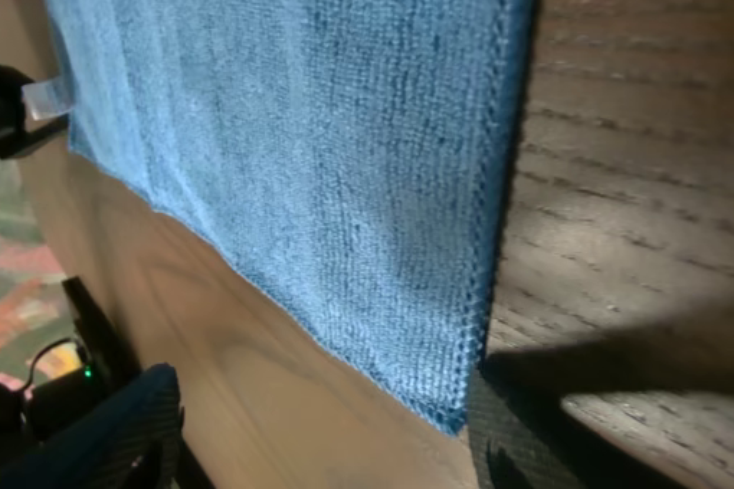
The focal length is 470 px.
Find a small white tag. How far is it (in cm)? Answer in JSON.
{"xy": [46, 95], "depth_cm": 27.6}
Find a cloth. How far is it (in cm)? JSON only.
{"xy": [297, 98], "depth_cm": 11.1}
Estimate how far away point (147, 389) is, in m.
0.083
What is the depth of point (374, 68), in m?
0.089
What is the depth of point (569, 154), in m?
0.067
